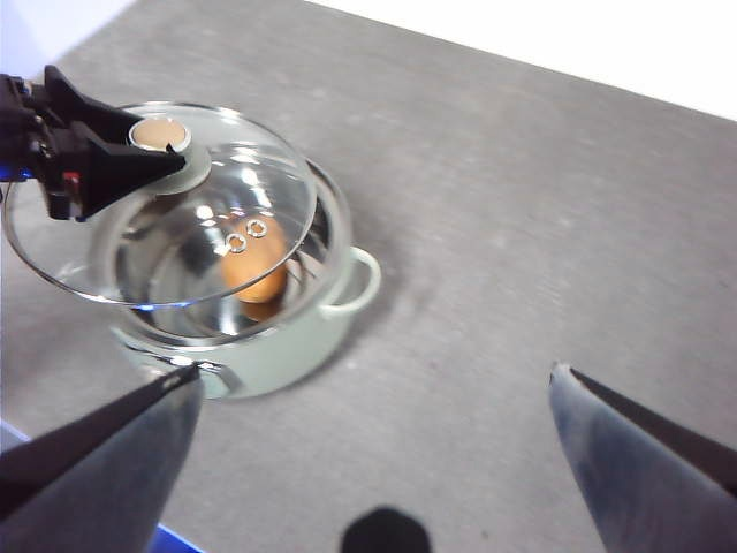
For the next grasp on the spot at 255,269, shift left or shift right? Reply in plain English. From the hand's current position, the spot at 255,269 is to the left.
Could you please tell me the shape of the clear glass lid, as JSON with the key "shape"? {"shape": "round"}
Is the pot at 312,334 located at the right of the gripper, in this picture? no
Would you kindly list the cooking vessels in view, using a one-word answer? Pot
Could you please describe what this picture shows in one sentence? A black robotic gripper holds a clear glass lid by its knob over a pale green pot with a rounded orange-brown object inside, on a grey surface.
